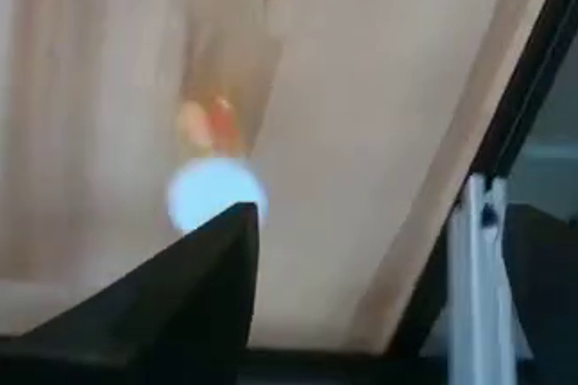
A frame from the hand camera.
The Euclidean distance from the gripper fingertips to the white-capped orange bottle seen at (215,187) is 66 millimetres.
